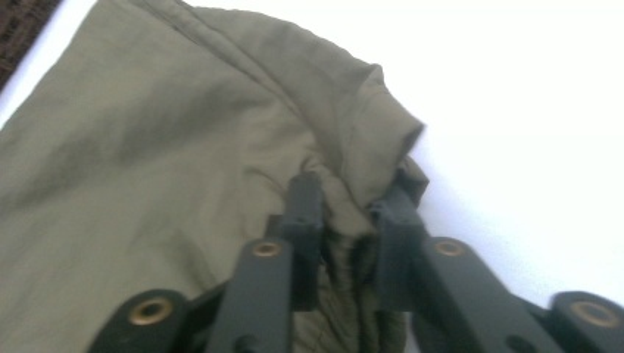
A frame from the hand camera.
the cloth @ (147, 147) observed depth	0.162 metres
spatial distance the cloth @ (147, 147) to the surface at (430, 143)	0.135 metres
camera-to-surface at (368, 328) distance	0.084 metres
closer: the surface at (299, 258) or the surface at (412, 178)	the surface at (299, 258)
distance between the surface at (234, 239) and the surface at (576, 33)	0.145 metres
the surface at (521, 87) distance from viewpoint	0.115 metres
